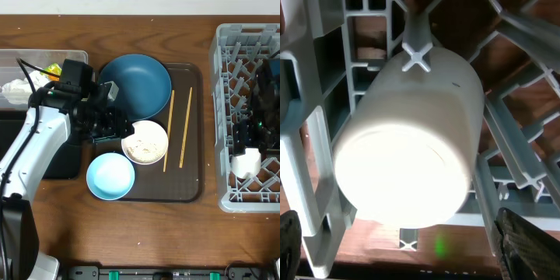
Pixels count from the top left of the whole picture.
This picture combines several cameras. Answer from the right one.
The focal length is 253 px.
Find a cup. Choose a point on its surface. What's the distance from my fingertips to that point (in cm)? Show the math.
Where the fingertips would meet: at (392, 231), depth ≈ 9.5 cm
Cup: at (407, 140), depth ≈ 9.6 cm
Forward = object depth − fingertip depth = 9.6 − 9.5 = 0.1 cm
Right of the fingertips ≈ 0.6 cm
Down from the fingertips ≈ -3.4 cm
Total distance = √(forward² + right² + down²) = √(0.1² + 0.6² + (-3.4)²) = 3.5 cm
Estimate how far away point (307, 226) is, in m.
0.13
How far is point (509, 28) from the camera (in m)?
0.13
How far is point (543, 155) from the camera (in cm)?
20.7
